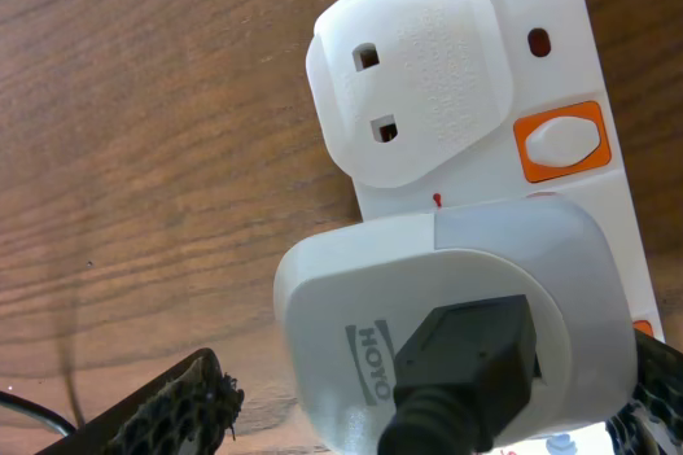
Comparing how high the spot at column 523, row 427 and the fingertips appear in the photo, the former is lower.
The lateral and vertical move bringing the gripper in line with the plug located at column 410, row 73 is 4 millimetres right and 61 millimetres up.
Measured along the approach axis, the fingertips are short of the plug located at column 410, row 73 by 32 millimetres.
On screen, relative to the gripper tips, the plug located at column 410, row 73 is higher.
